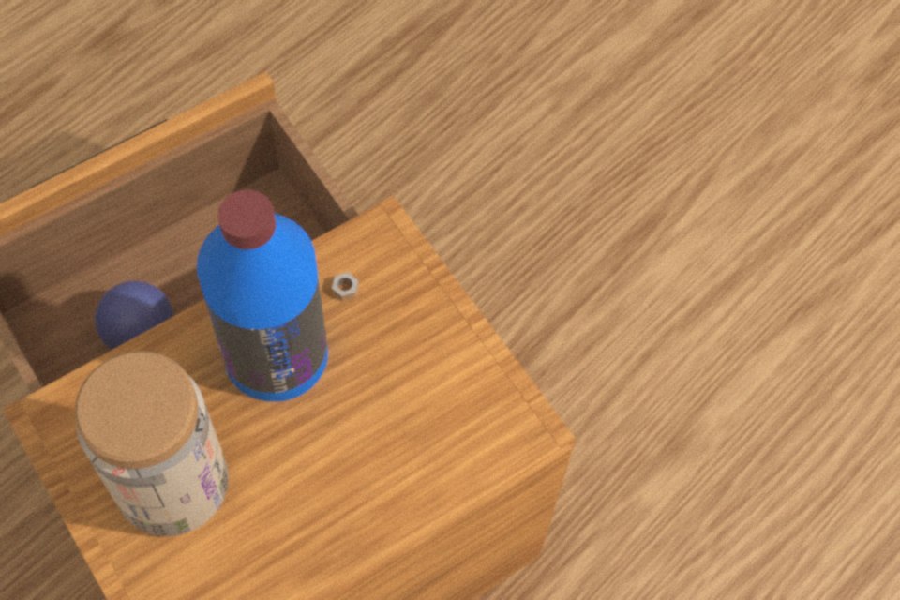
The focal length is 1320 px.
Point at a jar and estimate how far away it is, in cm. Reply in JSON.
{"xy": [152, 442], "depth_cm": 70.3}
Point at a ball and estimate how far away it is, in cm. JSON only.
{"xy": [130, 312], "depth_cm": 94.8}
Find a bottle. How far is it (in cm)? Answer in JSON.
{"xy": [263, 299], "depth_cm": 74.0}
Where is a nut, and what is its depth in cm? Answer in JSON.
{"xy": [345, 293], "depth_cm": 88.4}
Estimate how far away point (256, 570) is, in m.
0.805
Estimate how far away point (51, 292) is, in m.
1.016
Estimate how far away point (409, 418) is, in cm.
85.3
